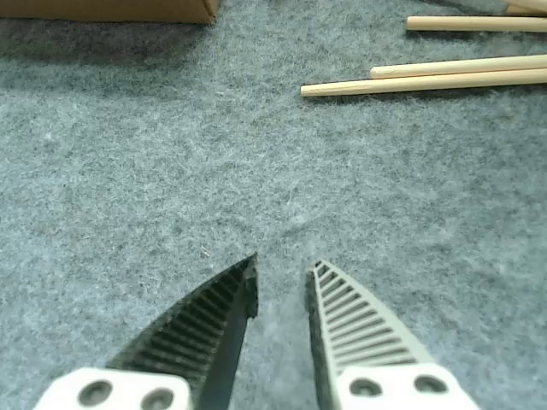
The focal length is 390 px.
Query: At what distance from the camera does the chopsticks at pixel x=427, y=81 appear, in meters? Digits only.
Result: 0.159
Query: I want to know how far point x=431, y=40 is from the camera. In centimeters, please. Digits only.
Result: 16.8
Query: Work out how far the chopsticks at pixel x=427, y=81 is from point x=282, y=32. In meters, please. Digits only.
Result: 0.070
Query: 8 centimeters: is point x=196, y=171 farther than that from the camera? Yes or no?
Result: yes
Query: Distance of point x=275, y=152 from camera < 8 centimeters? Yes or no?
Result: no
